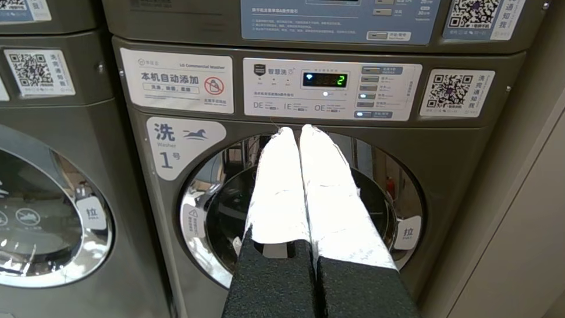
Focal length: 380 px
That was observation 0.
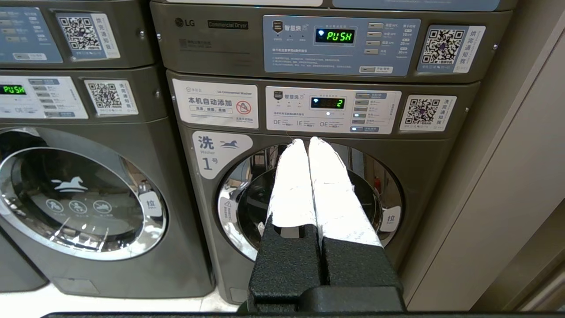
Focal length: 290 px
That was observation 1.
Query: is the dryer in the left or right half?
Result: Left
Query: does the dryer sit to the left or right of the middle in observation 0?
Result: Left
